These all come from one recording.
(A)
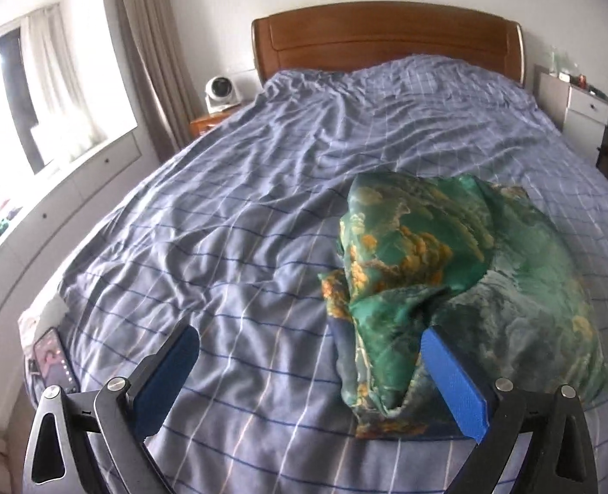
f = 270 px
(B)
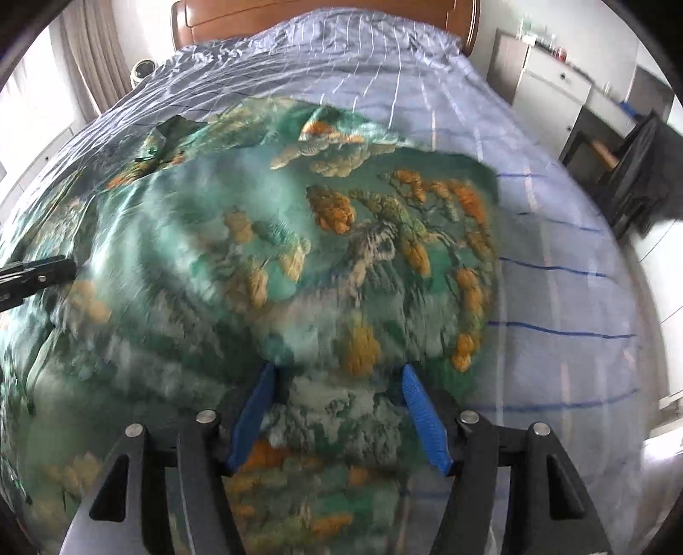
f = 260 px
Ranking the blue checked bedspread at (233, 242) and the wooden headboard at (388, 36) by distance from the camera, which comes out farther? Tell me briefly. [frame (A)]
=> It would be the wooden headboard.
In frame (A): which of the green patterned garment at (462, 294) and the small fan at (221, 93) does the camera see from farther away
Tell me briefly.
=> Looks like the small fan.
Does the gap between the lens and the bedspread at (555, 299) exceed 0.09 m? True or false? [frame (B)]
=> true
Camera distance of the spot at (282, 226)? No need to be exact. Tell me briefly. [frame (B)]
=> I'd estimate 0.12 m.
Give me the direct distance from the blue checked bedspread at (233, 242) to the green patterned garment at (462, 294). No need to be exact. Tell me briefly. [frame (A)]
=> ~0.33 m
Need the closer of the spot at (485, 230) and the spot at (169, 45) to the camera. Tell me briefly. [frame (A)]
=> It looks like the spot at (485, 230) is nearer.
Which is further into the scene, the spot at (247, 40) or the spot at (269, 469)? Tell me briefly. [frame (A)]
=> Probably the spot at (247, 40).
